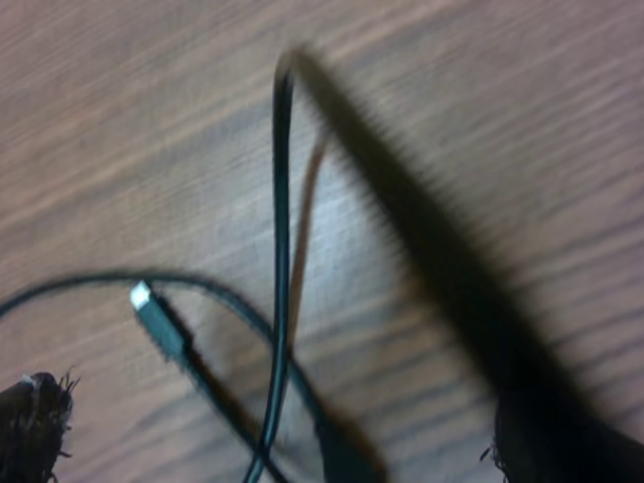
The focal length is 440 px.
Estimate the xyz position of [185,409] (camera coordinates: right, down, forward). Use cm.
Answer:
(-5.1, 6.3, 15.9)

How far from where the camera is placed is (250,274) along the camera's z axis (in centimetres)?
15.6

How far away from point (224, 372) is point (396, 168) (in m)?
0.095

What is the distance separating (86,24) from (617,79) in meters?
0.189

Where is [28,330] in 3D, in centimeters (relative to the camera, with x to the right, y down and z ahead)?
(-11.9, 3.6, 16.7)

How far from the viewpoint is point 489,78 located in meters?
0.146

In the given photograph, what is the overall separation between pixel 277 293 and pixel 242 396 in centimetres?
4.0

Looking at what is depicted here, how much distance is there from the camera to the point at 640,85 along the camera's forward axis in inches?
5.55

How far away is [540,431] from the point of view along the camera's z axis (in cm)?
8.5

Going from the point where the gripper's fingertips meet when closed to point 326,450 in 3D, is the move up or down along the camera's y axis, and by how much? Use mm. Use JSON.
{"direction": "down", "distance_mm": 38}

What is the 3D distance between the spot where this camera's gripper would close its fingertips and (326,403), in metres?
0.063

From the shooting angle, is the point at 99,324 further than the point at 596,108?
Yes

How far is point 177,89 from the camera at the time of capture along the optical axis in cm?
15.9

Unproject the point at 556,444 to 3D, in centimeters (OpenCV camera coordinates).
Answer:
(4.1, 3.6, 8.0)

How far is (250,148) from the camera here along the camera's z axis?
0.156m

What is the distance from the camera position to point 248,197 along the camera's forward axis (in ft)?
0.511

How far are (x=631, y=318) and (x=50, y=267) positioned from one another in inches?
8.10

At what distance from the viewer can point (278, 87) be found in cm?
15.4

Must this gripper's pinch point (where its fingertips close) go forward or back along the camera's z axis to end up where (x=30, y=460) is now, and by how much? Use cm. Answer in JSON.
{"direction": "back", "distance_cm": 1.7}

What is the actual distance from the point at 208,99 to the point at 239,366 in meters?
0.099

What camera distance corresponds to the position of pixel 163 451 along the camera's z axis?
0.160 meters

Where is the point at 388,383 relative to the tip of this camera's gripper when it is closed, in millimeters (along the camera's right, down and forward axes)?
(30, 14, 55)

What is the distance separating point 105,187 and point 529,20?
0.160 metres
